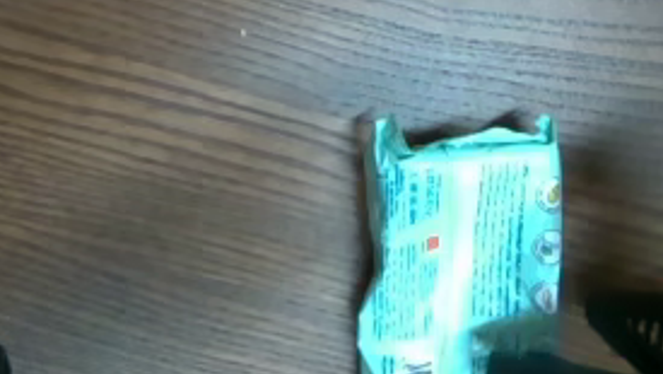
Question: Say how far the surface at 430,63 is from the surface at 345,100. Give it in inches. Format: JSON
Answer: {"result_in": 1.4}

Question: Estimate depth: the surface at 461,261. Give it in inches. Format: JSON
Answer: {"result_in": 11.2}

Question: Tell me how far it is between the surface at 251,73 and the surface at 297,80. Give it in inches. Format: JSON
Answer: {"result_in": 0.7}

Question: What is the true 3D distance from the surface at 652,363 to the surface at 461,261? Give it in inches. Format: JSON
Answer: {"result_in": 3.1}

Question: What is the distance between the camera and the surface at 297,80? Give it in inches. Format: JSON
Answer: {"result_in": 11.7}

